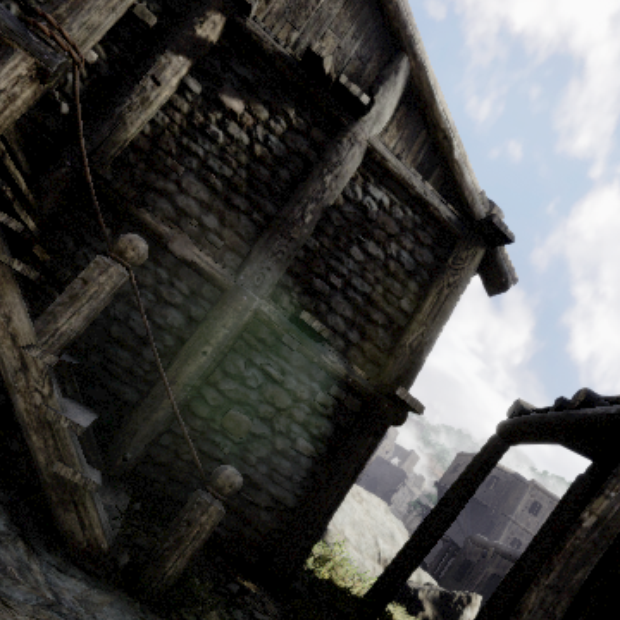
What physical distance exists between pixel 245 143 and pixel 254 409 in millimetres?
3487

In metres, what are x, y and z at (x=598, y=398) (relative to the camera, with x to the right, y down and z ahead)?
(4.54, 1.41, 8.27)

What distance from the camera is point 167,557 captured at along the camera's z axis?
4606 mm

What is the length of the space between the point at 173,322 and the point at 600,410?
19.9 ft

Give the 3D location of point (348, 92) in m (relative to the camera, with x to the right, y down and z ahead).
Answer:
(0.55, -2.85, 7.66)

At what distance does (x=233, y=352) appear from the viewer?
7.13m

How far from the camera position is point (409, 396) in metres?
7.10

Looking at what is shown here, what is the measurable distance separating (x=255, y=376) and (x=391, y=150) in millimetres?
3800

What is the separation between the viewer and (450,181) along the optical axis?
27.9ft

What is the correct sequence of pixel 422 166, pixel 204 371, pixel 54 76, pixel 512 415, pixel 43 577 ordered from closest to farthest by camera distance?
pixel 43 577, pixel 54 76, pixel 204 371, pixel 422 166, pixel 512 415

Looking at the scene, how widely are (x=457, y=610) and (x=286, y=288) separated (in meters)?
11.1

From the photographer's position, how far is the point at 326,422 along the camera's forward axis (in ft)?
24.3

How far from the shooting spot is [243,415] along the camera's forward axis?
6.98 meters

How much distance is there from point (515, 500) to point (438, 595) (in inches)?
895

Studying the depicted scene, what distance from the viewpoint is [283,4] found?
26.2 feet

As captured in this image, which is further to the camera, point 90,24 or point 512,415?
point 512,415

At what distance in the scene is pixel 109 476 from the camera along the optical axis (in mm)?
6386

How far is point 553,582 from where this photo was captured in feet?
18.6

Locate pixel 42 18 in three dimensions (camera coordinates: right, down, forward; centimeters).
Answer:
(-210, -227, 479)

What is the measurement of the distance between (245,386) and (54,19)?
4.20m

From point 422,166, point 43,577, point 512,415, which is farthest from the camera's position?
point 512,415

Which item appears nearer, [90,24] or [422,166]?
[90,24]

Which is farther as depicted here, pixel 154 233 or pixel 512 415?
pixel 512 415
